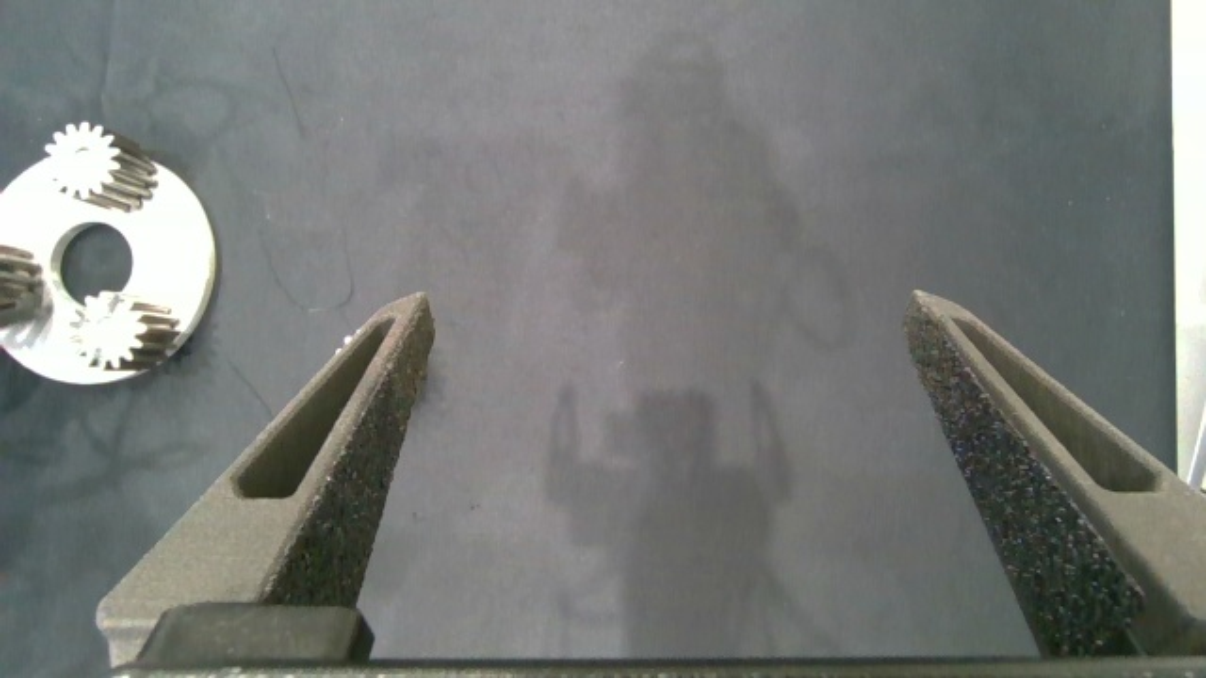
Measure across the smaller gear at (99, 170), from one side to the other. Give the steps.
True size ~ 4.0 cm
Edge pixels: (85, 200), (116, 134)
Apparent size = sqrt((116 - 85)**2 + (200 - 134)**2) = 73 px
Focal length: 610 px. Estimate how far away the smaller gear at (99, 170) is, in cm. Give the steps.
Distance = focal length * true size / apparent size = 610 * 4.0 / 73 = 33.4 cm
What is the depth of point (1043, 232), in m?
0.34
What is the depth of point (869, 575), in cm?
32.9
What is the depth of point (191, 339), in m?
0.36
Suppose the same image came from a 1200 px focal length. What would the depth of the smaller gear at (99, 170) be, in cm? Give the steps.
Distance = focal length * true size / apparent size = 1200 * 4.0 / 73 = 65.8 cm
